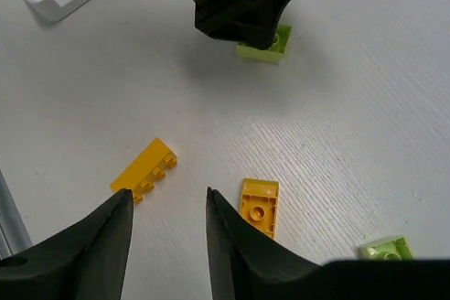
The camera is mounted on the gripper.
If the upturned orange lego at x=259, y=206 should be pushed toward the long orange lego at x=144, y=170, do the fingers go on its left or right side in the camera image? right
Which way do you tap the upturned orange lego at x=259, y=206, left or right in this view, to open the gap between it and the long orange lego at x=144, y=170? right
